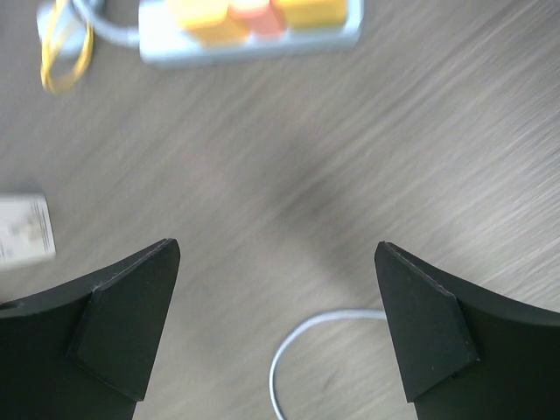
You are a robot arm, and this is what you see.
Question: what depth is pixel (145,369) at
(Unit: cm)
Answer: 11.8 cm, roughly.

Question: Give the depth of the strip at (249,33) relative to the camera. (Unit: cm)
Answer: About 24.0 cm.

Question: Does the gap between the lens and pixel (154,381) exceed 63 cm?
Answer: No

